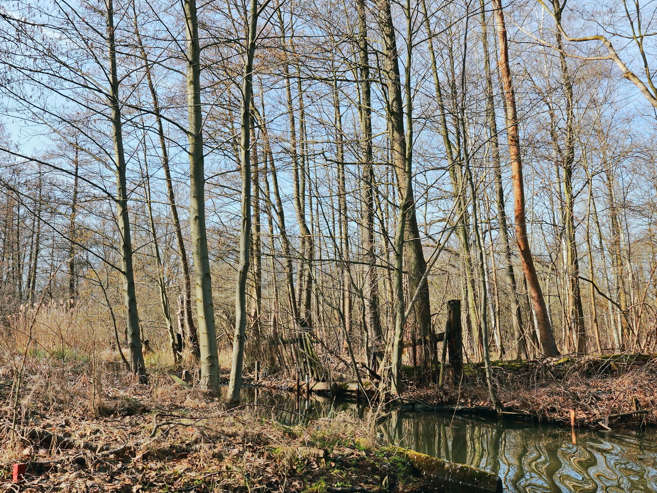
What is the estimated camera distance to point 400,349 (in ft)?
29.3

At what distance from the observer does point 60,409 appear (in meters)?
4.78

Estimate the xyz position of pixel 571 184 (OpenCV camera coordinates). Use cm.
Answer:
(636, -163, 1253)

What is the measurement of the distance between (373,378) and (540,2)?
7.03 meters

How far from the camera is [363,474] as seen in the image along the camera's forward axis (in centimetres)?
473

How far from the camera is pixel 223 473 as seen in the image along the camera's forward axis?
4018 millimetres

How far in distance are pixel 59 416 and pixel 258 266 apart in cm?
841

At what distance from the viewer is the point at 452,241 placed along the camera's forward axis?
1749 centimetres

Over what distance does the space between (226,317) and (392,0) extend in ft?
28.6

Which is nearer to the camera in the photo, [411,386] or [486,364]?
[486,364]

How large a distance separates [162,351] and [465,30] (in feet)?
39.9

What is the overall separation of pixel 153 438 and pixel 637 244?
13836 millimetres

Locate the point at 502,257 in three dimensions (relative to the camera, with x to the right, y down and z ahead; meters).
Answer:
(5.06, 0.31, 13.94)

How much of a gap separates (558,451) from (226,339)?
10025 millimetres

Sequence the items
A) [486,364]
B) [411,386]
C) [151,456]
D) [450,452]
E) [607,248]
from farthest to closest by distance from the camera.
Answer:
1. [607,248]
2. [411,386]
3. [486,364]
4. [450,452]
5. [151,456]

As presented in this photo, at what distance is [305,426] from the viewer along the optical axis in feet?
17.8

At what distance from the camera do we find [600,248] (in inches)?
522

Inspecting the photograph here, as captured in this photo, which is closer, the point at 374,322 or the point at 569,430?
the point at 569,430

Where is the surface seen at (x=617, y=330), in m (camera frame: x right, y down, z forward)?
(9.53, 2.76, 15.65)

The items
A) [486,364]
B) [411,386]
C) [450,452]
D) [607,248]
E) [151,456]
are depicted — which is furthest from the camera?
[607,248]

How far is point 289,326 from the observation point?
1265cm

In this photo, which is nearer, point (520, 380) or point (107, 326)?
point (520, 380)

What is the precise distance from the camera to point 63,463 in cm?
377
